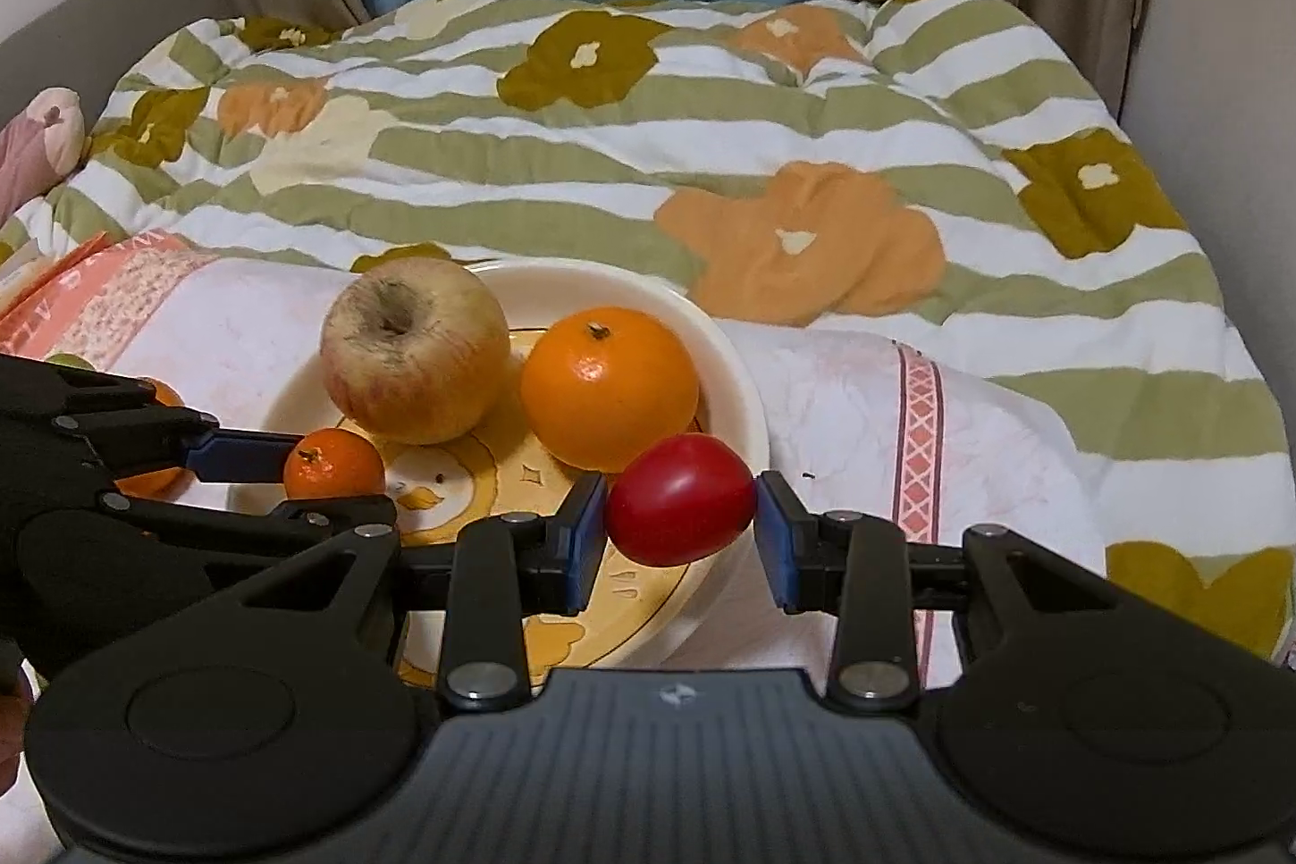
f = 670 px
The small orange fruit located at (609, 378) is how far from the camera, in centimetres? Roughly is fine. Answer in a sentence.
The depth of the small orange fruit located at (609, 378) is 21 centimetres.

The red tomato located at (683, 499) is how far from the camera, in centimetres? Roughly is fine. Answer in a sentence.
The depth of the red tomato located at (683, 499) is 13 centimetres.

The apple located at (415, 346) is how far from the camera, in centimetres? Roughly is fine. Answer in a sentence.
The depth of the apple located at (415, 346) is 21 centimetres.

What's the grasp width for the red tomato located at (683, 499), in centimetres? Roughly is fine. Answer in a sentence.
The red tomato located at (683, 499) has a width of 3 centimetres.

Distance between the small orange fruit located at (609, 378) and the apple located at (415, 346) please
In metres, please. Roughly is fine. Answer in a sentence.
The estimated distance from the apple located at (415, 346) to the small orange fruit located at (609, 378) is 0.07 metres.

